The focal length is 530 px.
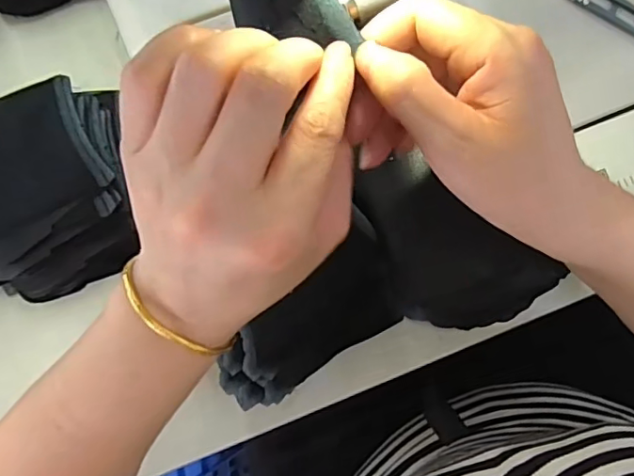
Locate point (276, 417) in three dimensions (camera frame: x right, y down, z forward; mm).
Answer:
(-23, 121, 387)

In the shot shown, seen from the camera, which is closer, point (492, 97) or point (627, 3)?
point (492, 97)

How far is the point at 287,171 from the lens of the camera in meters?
0.185

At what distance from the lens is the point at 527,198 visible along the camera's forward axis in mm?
197

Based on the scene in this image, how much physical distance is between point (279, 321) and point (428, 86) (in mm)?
193

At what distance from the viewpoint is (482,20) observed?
185 millimetres

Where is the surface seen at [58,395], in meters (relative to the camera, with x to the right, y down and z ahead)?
(-0.103, 0.064, 0.254)

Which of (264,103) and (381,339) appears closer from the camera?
(264,103)

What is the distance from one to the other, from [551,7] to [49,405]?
1.263ft

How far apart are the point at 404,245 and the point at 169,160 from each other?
0.194m

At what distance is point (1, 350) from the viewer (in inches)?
17.05

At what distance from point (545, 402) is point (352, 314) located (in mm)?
195

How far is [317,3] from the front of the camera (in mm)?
213

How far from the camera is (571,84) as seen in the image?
36.5 centimetres

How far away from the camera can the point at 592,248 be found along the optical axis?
21.3 centimetres

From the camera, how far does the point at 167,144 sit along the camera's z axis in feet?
0.603

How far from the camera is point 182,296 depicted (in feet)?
0.740

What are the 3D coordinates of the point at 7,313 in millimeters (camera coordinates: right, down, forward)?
(-211, 51, 435)

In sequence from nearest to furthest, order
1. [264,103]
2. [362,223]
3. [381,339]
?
1. [264,103]
2. [362,223]
3. [381,339]

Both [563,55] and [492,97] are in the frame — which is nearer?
[492,97]

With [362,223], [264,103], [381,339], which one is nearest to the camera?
[264,103]

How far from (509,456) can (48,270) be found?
1.035 ft
